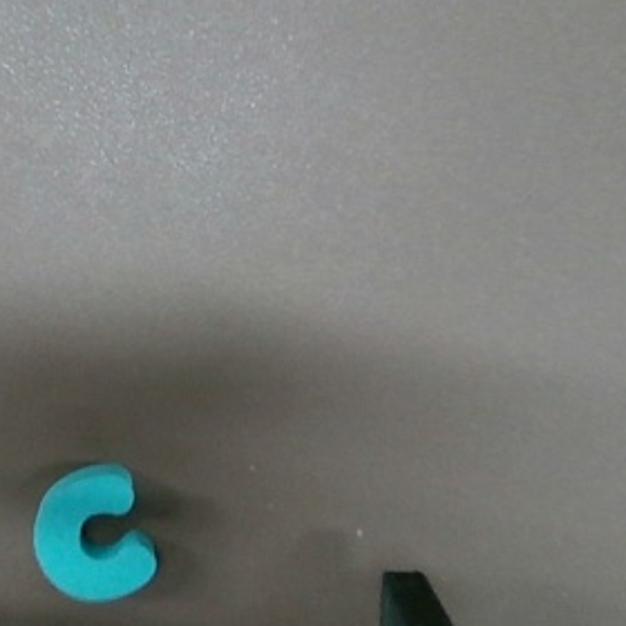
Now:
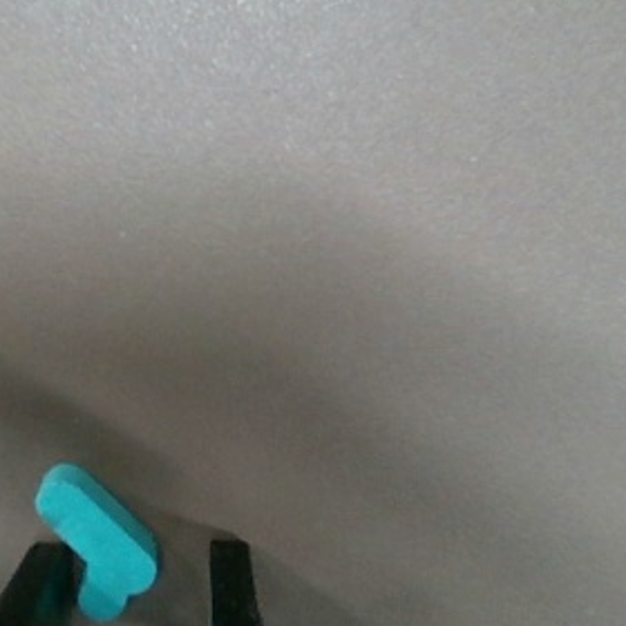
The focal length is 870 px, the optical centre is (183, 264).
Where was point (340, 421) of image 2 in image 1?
out of view
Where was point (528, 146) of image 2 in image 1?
[605, 577]
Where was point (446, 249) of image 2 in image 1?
out of view
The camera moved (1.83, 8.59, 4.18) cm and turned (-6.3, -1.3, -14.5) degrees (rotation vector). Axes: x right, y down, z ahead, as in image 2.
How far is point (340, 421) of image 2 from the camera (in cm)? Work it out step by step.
Same point in image 1: out of view, so can't triangulate
Estimated depth ≈ 15.2 cm
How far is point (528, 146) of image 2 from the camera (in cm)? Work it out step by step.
Same point in image 1: (605, 577)
Lens distortion: small
Without the rotation = (605, 577) rotated by (6.3, 1.3, 14.5) degrees = (535, 570)
Shift in y = 570 - 146 = 424 px
Pixels from centre = 570 - 264 = 306 px
Depth = (focal length × move down - pixels from centre × move ahead) / shift = (870 × 8.59 - 306 × 4.18) / 424 = (7473.3 - 1279.08) / 424 = 6194.22 / 424 = 14.6 cm
